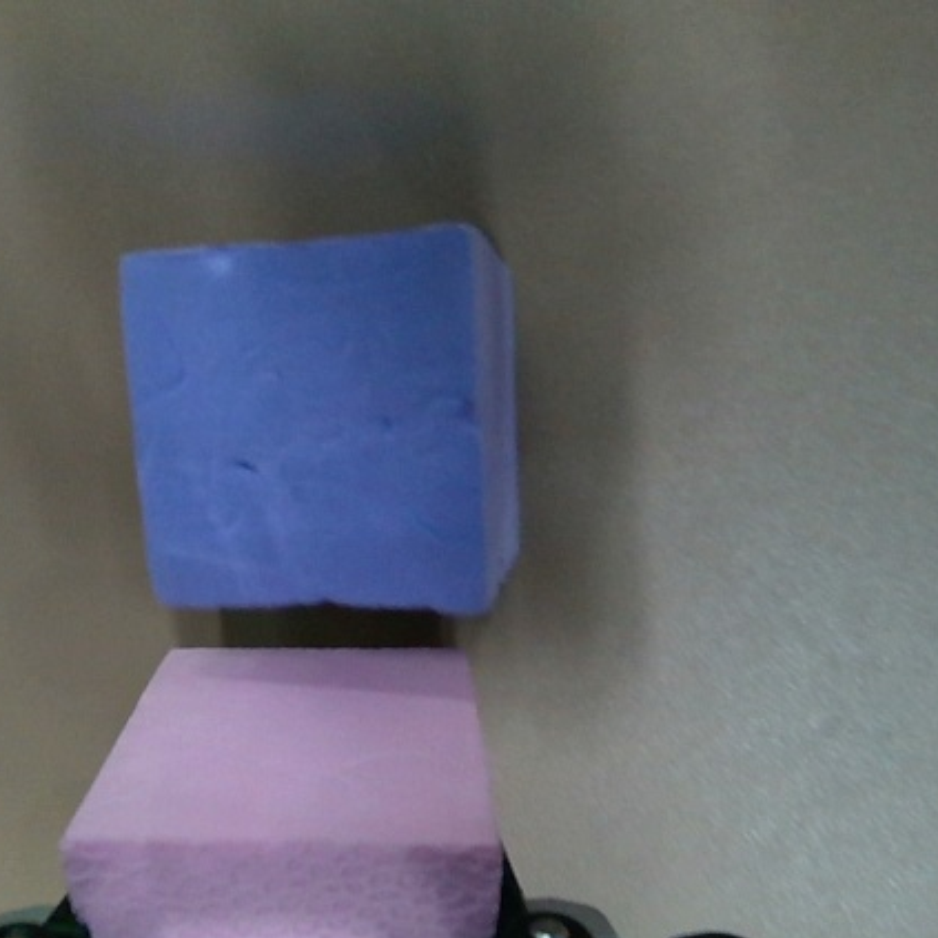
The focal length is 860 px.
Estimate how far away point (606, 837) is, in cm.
18.4
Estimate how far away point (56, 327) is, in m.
0.20
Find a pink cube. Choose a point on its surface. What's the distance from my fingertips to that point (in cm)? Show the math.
Where the fingertips would meet: at (308, 848), depth ≈ 16.4 cm
Pink cube: at (296, 843), depth ≈ 10.8 cm
Ahead = object depth - fingertip depth = 10.8 - 16.4 = -5.6 cm
Right of the fingertips ≈ 0.2 cm
Down from the fingertips ≈ -2.1 cm
Distance = √(ahead² + right² + down²) = √((-5.6)² + 0.2² + (-2.1)²) = 6.0 cm
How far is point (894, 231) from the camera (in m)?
0.15
